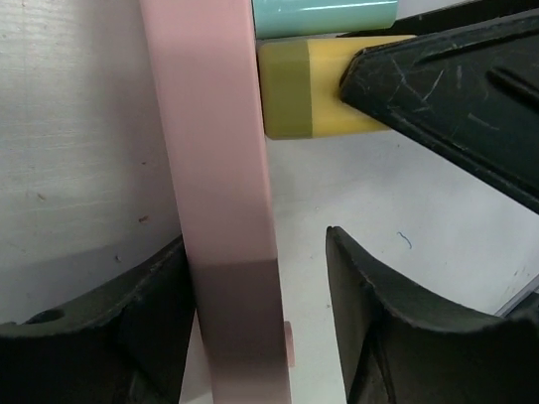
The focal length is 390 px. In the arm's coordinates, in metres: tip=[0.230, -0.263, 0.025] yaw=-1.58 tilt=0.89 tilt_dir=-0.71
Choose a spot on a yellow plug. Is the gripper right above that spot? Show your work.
Yellow plug: pixel (300, 91)
Where the gripper would land: (237, 219)
Offset right in the image ≈ -0.013 m, after correcting for the viewing angle (in raw pixels, the point is right of the landing spot)
Offset up in the image ≈ 0.053 m
Image right, in the arm's axes = (cos(yaw), sin(yaw)) = (cos(-1.58), sin(-1.58)) = (-0.009, -1.000)
Image up, in the arm's axes = (-sin(yaw), cos(yaw)) = (1.000, -0.009)
Move = offset right × image right + offset up × image up = -0.013 × (-0.009, -1.000) + 0.053 × (1.000, -0.009) = (0.053, 0.013) m
Goal = tip + move = (0.230, -0.263) + (0.053, 0.013) = (0.283, -0.250) m
Distance to move = √(0.053² + 0.013²) = 0.055 m
Lined up (within 0.02 m)? 0.055 ≥ 0.02, so no
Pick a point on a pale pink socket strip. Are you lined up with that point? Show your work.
Pale pink socket strip: pixel (215, 127)
Where the gripper would land: (237, 219)
Offset right in the image ≈ -0.031 m
Offset up in the image ≈ 0.044 m
Image right, in the arm's axes = (cos(yaw), sin(yaw)) = (cos(-1.58), sin(-1.58)) = (-0.009, -1.000)
Image up, in the arm's axes = (-sin(yaw), cos(yaw)) = (1.000, -0.009)
Move = offset right × image right + offset up × image up = -0.031 × (-0.009, -1.000) + 0.044 × (1.000, -0.009) = (0.044, 0.031) m
Goal = tip + move = (0.230, -0.263) + (0.044, 0.031) = (0.274, -0.232) m
Distance to move = √(0.044² + 0.031²) = 0.054 m
Lined up (within 0.02 m)? 0.054 ≥ 0.02, so no
